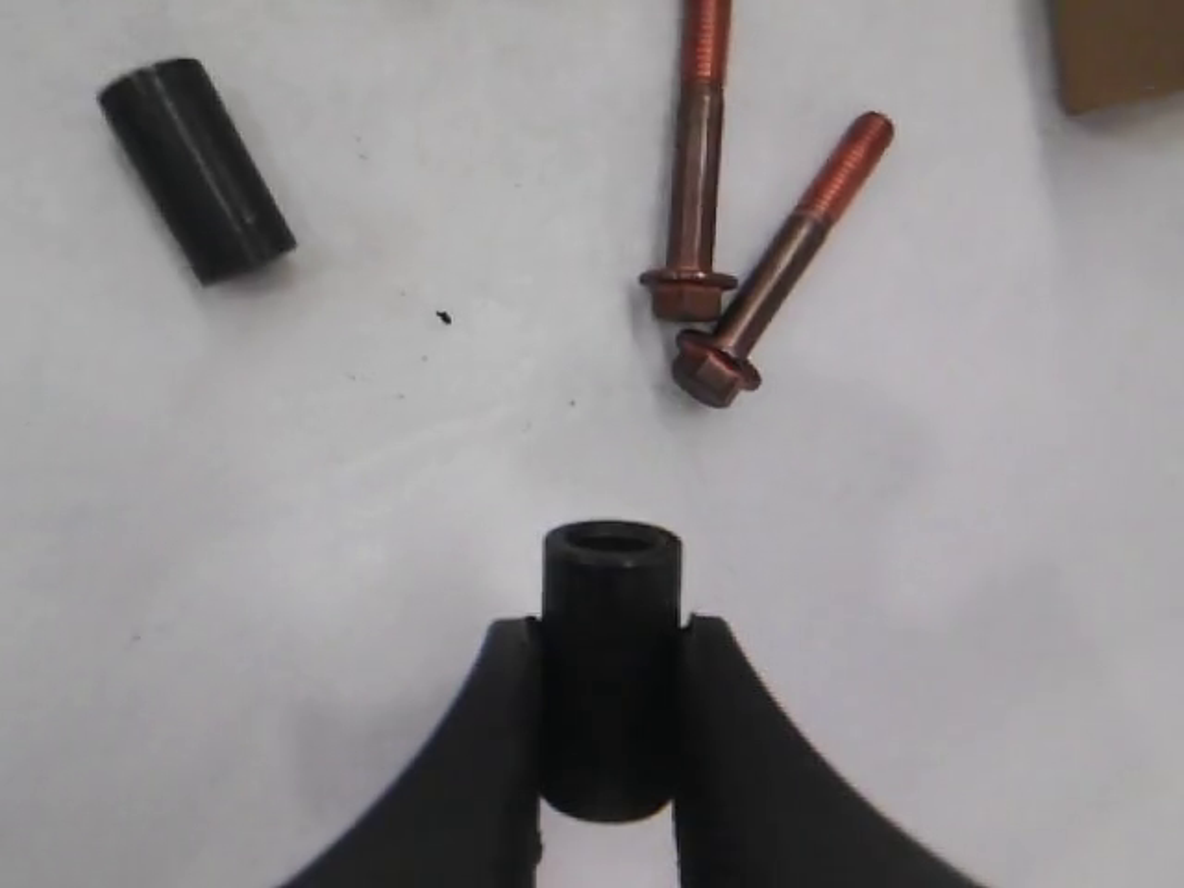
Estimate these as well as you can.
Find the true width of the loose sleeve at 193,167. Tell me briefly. About 1.8 cm, judging by the image.
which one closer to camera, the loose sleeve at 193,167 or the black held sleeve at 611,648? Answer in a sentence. That would be the black held sleeve.
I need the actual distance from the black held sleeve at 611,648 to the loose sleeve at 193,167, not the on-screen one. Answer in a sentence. It's about 10.1 cm.
